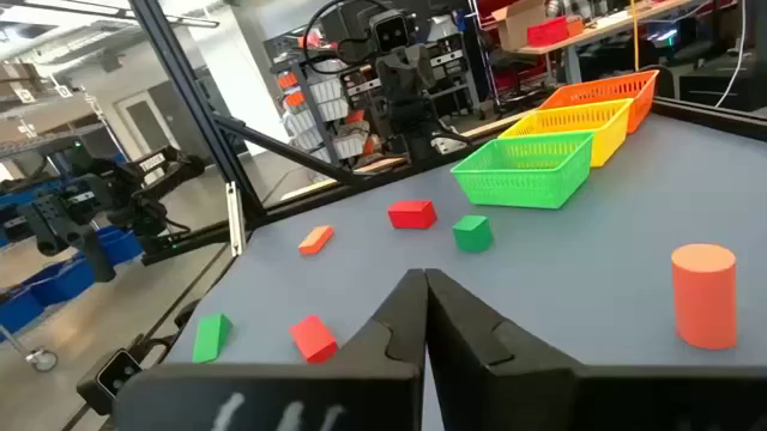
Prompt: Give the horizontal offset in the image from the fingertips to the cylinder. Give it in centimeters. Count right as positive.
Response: 16.1

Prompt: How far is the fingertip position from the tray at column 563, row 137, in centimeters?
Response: 44.2

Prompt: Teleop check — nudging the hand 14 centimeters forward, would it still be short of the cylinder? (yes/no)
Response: no

